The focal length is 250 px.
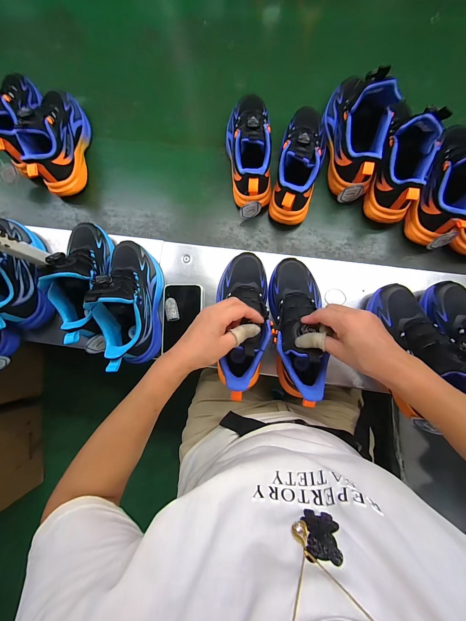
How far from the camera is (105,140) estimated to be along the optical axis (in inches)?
23.11

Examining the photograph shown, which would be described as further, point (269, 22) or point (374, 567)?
point (269, 22)

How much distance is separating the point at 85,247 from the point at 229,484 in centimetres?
43.7

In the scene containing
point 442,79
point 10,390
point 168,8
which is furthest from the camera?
point 10,390

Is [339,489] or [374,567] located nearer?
[374,567]

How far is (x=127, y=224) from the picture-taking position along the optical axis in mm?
550

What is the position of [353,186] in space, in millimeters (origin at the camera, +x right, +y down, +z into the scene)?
(230, -236, 481)

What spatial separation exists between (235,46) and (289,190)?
46.8cm

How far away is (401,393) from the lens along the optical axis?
0.917ft

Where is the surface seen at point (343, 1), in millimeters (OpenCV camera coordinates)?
(281, -784, 639)

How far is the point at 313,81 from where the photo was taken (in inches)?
22.52

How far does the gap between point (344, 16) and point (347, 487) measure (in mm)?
1032

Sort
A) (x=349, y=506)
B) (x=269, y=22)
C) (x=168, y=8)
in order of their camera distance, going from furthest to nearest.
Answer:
(x=168, y=8), (x=269, y=22), (x=349, y=506)

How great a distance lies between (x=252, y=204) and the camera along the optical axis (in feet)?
1.65

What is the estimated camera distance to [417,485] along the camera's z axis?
0.92m

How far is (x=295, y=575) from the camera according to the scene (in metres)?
0.16

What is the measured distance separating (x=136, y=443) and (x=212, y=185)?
515mm

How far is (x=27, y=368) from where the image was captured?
42.93 inches

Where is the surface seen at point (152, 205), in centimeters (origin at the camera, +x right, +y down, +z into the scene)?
(-17.7, -23.1, 55.6)

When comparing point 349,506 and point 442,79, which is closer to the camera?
point 349,506

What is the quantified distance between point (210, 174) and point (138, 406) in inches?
19.95

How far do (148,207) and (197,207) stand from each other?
11.0 centimetres

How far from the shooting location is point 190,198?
55.8cm
